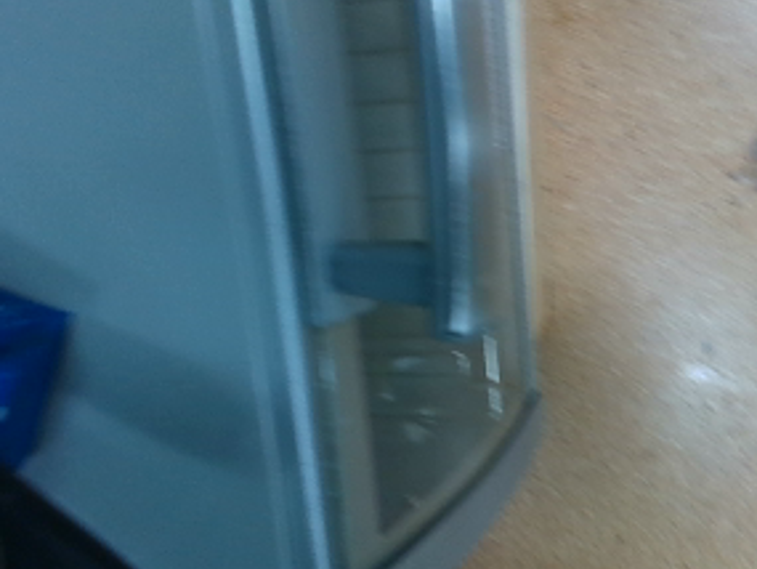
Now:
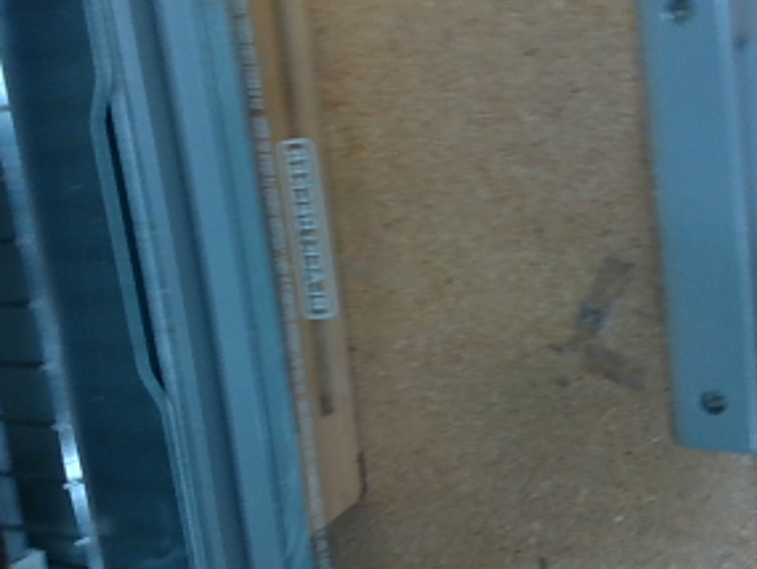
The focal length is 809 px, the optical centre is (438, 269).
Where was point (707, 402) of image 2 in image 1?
out of view
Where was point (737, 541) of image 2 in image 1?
out of view
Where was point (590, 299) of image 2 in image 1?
out of view
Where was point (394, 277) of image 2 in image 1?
[590, 129]
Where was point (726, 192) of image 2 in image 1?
out of view
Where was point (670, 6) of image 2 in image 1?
out of view
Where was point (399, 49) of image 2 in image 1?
out of view
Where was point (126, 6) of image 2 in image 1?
out of view
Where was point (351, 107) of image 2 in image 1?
out of view
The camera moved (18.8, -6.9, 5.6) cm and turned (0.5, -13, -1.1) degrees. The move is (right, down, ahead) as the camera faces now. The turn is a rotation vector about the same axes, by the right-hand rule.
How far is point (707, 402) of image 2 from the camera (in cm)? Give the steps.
In image 1: out of view, so can't triangulate
Depth ≈ 22.0 cm
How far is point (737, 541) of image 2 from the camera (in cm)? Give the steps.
In image 1: out of view, so can't triangulate
Depth ≈ 28.7 cm
